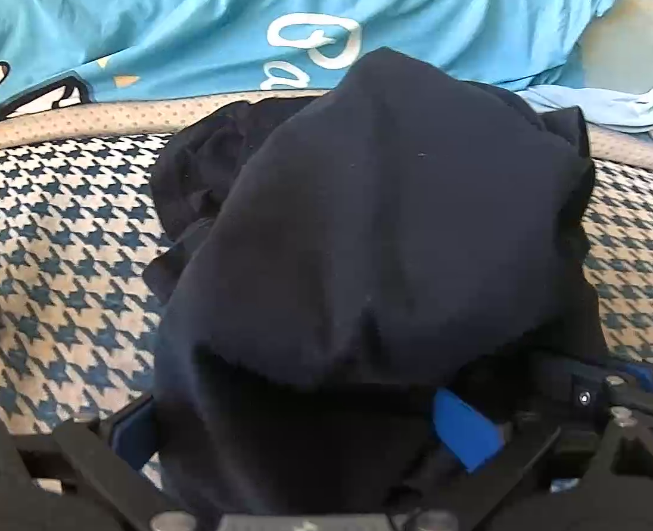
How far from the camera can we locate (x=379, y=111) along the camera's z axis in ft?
0.478

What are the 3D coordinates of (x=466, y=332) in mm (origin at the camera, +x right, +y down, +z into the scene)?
(38, 18, 115)

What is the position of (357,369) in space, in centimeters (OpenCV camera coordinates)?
(0.8, 2.8, 11.6)

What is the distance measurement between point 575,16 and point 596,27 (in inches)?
1.30

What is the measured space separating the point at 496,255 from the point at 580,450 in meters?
0.058

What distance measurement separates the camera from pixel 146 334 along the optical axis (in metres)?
0.209

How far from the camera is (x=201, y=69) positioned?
12.34 inches

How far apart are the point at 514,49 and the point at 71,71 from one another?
1.216ft

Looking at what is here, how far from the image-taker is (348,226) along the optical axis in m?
0.128

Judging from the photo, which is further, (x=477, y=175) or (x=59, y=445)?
(x=477, y=175)

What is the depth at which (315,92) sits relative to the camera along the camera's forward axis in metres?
0.329

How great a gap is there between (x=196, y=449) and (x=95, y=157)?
0.859ft

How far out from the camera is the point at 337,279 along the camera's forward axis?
0.122m

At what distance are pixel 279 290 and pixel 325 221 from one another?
25 mm

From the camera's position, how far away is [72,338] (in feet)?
0.661

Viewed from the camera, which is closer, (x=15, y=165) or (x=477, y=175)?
(x=477, y=175)

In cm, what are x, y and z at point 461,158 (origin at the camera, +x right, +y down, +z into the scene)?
(4.2, -3.3, 13.2)

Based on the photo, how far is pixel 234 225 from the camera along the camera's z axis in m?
0.126

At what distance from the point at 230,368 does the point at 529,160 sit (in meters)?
0.108

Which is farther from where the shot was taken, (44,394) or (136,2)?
(136,2)

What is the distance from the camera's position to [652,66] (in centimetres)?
33.1

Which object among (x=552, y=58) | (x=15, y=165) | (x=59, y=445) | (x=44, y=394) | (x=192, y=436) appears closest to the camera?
(x=59, y=445)

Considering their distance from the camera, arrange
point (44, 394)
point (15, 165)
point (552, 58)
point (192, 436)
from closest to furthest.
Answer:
point (192, 436) < point (44, 394) < point (15, 165) < point (552, 58)
